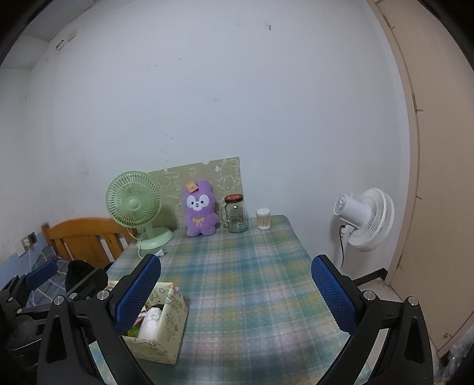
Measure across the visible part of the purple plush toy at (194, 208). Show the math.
Real size ≈ 12.8 cm
Edge pixels: (184, 210), (214, 206)
Apparent size = sqrt((214 - 184)^2 + (210 - 206)^2) = 30 px
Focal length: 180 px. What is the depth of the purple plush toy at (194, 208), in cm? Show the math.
Depth = focal length * real size / apparent size = 180 * 12.8 / 30 = 76.8 cm
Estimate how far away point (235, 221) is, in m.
0.729
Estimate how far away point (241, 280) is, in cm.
47.0
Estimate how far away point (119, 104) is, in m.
0.645
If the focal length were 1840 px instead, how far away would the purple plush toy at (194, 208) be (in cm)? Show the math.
Depth = focal length * real size / apparent size = 1840 * 12.8 / 30 = 785.1 cm
